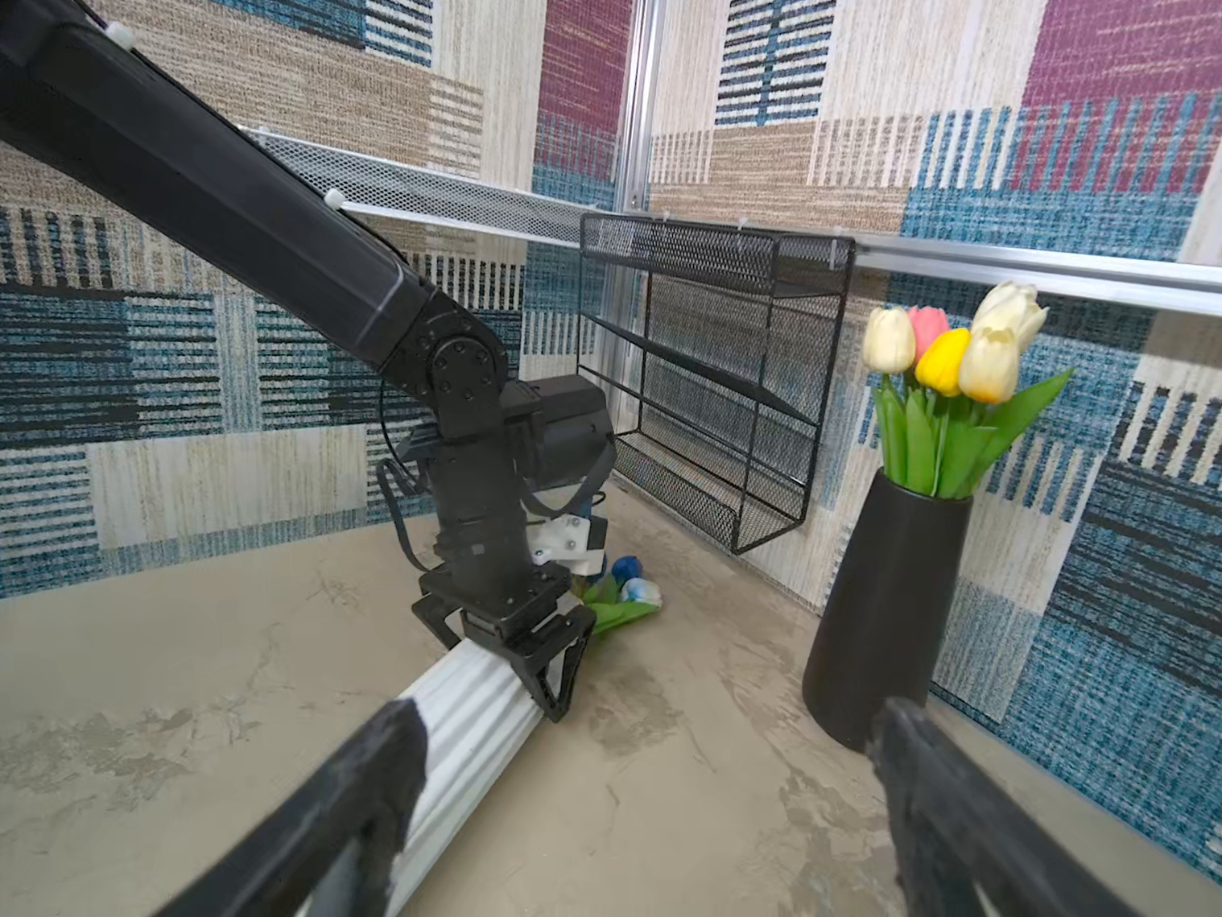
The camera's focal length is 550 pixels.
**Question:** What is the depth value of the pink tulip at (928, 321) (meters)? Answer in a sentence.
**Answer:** In camera coordinates, the pink tulip at (928, 321) has a depth of 0.393 m.

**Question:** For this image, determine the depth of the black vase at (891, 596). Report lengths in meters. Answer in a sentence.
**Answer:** The camera is separated from the black vase at (891, 596) by 0.418 m.

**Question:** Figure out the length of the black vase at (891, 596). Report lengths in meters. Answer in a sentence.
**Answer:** The maximum extent of the black vase at (891, 596) is roughly 0.210 m.

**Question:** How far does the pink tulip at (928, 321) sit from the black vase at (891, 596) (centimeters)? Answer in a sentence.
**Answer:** A string stretched from the black vase at (891, 596) to the pink tulip at (928, 321) would measure 19.6 cm.

